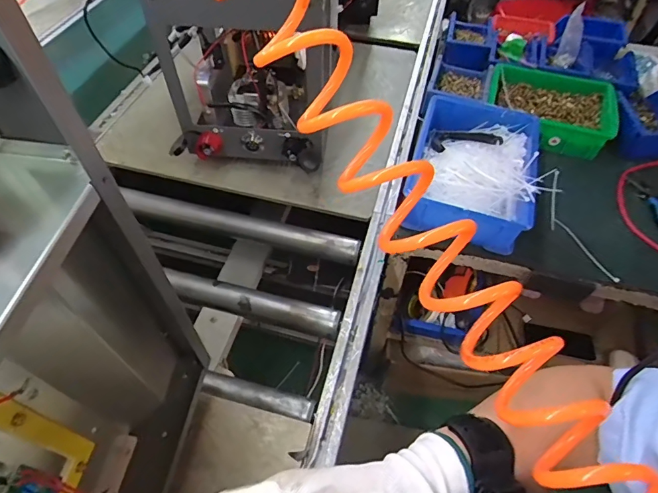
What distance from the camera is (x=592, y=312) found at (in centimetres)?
101.2

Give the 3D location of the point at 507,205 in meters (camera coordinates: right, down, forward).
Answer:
(0.297, -0.068, 0.711)

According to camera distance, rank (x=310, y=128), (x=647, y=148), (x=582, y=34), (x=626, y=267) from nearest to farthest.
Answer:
(x=310, y=128) → (x=626, y=267) → (x=647, y=148) → (x=582, y=34)

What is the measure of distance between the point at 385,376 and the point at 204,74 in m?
1.021

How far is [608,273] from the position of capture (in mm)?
703

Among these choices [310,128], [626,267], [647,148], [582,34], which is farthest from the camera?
[582,34]

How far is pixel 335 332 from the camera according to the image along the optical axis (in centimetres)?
68.6

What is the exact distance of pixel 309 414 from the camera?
1.984 feet

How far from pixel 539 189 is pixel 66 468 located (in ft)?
2.368

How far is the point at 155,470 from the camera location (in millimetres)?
507

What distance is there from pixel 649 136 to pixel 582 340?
45.9 centimetres

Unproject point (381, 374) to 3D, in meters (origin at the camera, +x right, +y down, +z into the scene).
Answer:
(0.165, 0.407, 1.359)

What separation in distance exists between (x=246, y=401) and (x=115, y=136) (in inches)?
25.74

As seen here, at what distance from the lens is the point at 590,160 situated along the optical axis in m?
0.827

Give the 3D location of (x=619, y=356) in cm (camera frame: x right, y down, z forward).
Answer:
(67.9, 25.8, 100.0)

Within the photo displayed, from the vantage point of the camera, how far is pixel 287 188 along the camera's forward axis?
32.60 inches

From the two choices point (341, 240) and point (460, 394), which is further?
point (460, 394)

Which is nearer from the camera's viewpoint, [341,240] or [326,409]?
[326,409]

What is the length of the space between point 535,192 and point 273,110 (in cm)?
46.6

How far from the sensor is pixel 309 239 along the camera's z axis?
78.3cm

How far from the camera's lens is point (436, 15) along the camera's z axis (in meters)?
1.233

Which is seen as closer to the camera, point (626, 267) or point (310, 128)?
point (310, 128)

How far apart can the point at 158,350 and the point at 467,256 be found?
1.664ft
